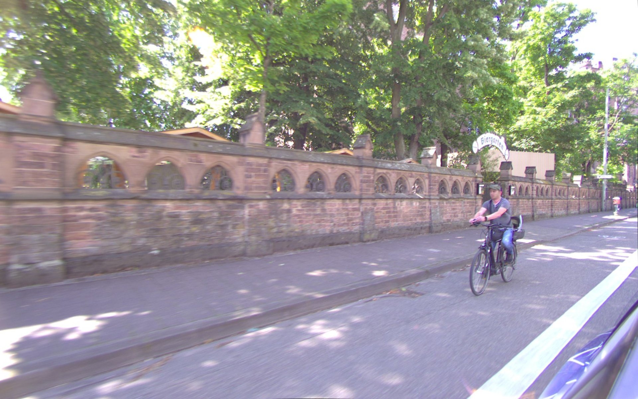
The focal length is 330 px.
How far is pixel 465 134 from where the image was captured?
1991 centimetres

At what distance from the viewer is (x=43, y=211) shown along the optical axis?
4.61m

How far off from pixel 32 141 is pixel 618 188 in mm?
47416

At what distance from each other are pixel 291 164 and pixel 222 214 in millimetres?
1972

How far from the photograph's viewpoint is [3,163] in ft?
14.5

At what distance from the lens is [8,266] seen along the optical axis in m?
4.41

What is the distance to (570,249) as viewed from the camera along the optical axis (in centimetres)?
930

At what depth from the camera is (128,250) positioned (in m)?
5.32

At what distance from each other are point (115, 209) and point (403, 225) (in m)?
7.77

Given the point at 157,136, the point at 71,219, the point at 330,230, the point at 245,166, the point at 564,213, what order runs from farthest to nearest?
the point at 564,213, the point at 330,230, the point at 245,166, the point at 157,136, the point at 71,219

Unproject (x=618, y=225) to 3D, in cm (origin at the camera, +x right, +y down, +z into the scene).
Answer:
(1541, 147, 1672)

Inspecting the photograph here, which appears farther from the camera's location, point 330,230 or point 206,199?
point 330,230

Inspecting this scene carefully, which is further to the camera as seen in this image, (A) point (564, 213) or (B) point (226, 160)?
(A) point (564, 213)

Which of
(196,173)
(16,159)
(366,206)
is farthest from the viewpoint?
(366,206)

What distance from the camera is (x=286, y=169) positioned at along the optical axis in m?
7.62

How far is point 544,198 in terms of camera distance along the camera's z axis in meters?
19.2

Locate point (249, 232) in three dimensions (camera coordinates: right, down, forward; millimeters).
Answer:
(-1317, 719, 6672)

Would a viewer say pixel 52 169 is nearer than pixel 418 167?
Yes

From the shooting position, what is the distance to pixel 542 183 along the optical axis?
18924 millimetres

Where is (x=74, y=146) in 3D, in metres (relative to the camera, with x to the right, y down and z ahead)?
(-3.58, -0.70, 4.92)

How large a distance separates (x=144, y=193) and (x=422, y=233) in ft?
27.1

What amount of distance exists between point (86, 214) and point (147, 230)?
2.95 ft

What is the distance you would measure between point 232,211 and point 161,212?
1304mm
